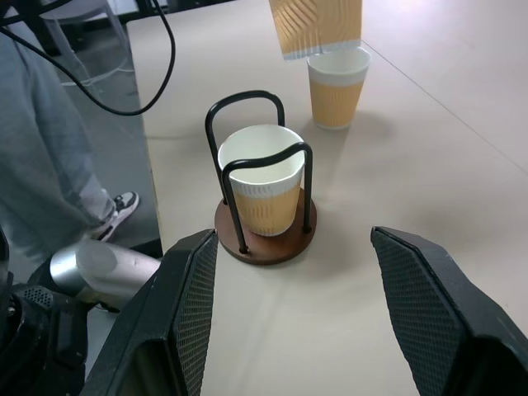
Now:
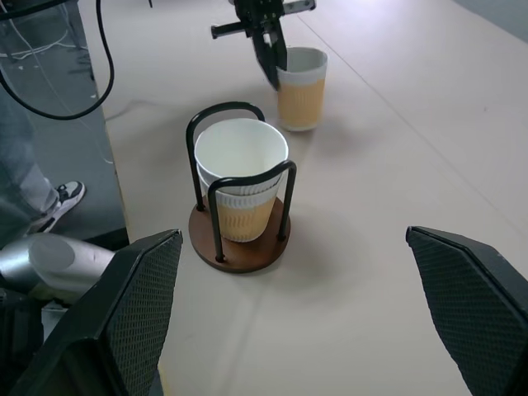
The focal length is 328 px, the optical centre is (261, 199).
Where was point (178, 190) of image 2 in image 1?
[208, 186]
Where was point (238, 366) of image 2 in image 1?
[258, 358]
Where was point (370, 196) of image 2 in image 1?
[405, 189]
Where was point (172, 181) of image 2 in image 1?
[202, 177]
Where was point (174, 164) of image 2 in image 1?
[205, 162]
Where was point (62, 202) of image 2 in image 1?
[118, 211]
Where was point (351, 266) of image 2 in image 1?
hidden
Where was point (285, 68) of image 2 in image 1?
moved
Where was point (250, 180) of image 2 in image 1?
[264, 163]
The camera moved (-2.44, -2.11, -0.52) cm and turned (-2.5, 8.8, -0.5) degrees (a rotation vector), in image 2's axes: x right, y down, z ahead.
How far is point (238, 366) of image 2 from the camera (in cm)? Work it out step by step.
Same point in image 1: (258, 358)
Lens distortion: small
Corrected for the turn = (258, 358) rotated by (2.5, -8.8, 0.5) degrees = (206, 342)
Parallax in x = 206 - 238 = -32 px
Pixels from centre = 206 - 261 = -55 px
Depth = (focal length * move right - pixels from centre * move ahead) / parallax = (328 * (-2.44) - (-55) * (-0.52)) / (-32) = (-800.32 - 28.6) / (-32) = -828.92 / (-32) = 25.9 cm
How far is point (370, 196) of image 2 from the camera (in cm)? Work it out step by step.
Same point in image 1: (405, 189)
Lens distortion: small
Corrected for the turn = (405, 189) rotated by (2.5, -8.8, 0.5) degrees = (349, 177)
Parallax in x = 349 - 370 = -21 px
Pixels from centre = 349 - 261 = 88 px
Depth = (focal length * move right - pixels from centre * move ahead) / parallax = (328 * (-2.44) - 88 * (-0.52)) / (-21) = (-800.32 - (-45.76)) / (-21) = -754.56 / (-21) = 35.9 cm
